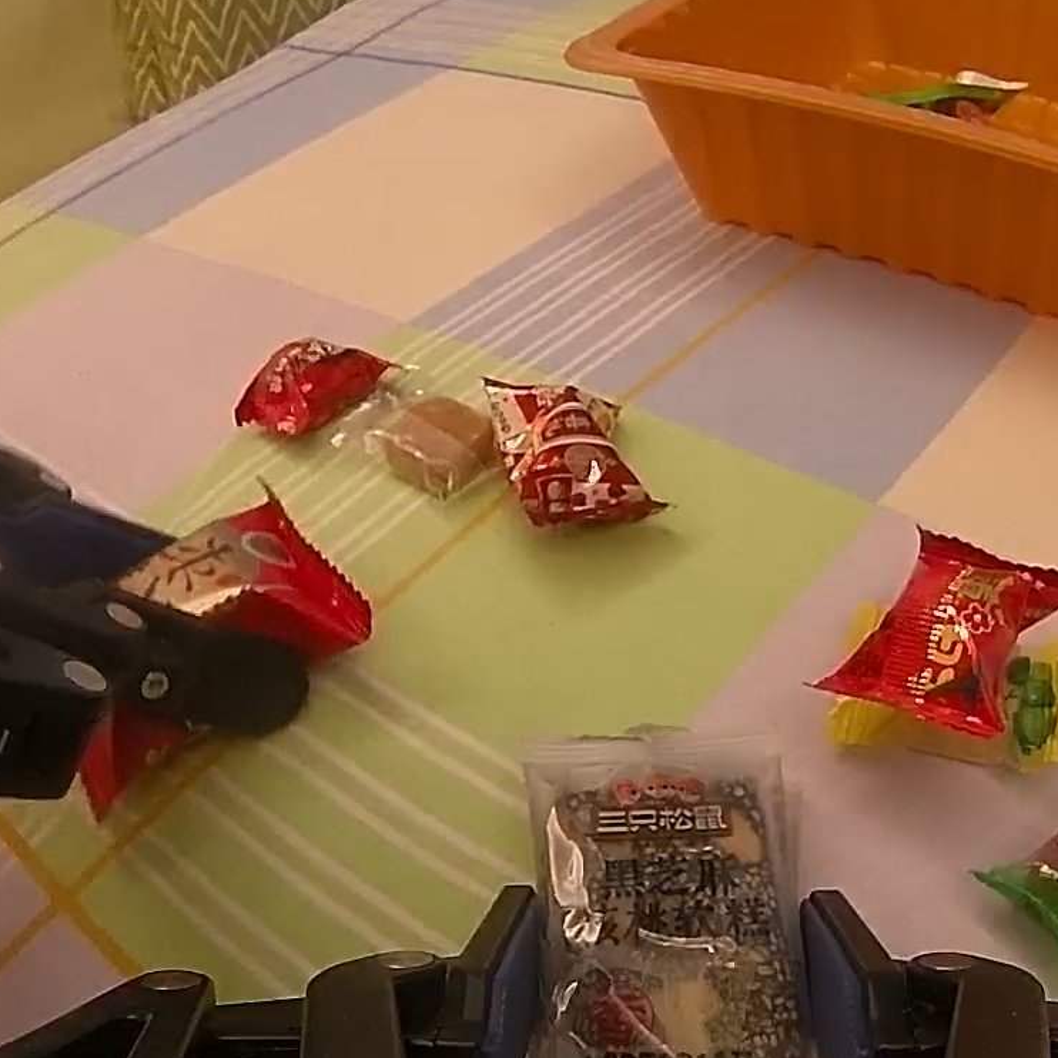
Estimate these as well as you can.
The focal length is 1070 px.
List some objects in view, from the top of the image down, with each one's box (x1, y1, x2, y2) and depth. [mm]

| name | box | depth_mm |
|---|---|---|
| green wrapped candy | [871, 70, 1028, 120] | 324 |
| clear wrapped brown candy | [365, 395, 498, 499] | 239 |

